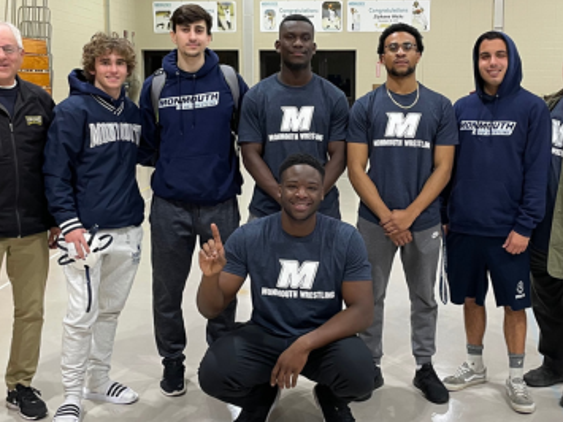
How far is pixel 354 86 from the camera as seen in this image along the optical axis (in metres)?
18.0

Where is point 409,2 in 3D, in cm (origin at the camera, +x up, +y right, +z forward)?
(533, 328, 1733)

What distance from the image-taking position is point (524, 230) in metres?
3.09

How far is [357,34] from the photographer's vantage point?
693 inches

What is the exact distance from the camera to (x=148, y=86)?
3328 mm

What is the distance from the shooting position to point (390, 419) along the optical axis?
3083 millimetres

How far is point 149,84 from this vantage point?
10.9 ft

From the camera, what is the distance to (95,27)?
15.1m

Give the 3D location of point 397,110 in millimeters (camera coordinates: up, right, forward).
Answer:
(474, 545, 3199)

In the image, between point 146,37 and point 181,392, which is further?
point 146,37

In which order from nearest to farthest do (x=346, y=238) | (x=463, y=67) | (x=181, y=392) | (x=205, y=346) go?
1. (x=346, y=238)
2. (x=181, y=392)
3. (x=205, y=346)
4. (x=463, y=67)

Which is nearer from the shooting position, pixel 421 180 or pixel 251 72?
pixel 421 180

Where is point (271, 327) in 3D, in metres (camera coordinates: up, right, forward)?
(-0.48, -0.04, 2.85)

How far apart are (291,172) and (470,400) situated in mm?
1500

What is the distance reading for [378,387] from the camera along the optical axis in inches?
135

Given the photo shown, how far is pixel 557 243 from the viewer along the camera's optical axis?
3.18 meters

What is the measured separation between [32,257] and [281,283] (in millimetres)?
1154

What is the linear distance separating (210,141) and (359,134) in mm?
706

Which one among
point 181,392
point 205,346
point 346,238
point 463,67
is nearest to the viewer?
point 346,238

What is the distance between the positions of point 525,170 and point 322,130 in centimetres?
96

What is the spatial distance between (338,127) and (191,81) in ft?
2.40

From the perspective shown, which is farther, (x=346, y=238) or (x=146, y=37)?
(x=146, y=37)

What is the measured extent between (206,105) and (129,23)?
49.4 ft
